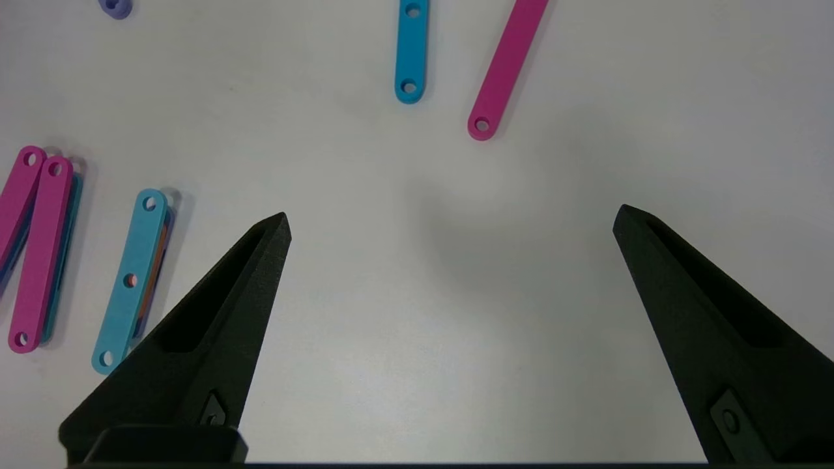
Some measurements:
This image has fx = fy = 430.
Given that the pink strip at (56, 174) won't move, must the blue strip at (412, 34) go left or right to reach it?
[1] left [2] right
[1] left
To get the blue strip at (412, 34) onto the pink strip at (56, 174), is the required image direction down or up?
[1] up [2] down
[2] down
